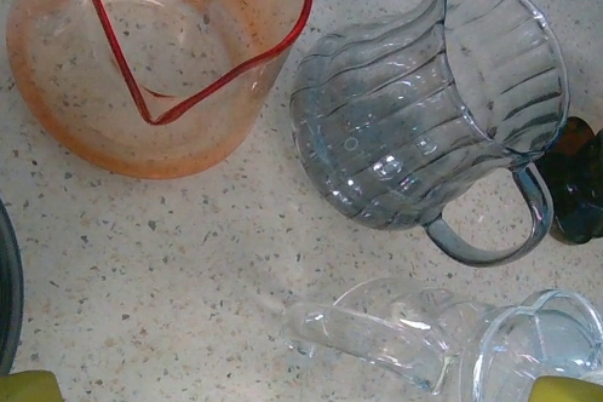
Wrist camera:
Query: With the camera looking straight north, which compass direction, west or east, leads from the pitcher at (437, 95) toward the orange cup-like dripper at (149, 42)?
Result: west
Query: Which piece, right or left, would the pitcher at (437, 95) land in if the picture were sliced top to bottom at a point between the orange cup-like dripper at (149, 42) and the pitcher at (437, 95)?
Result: right
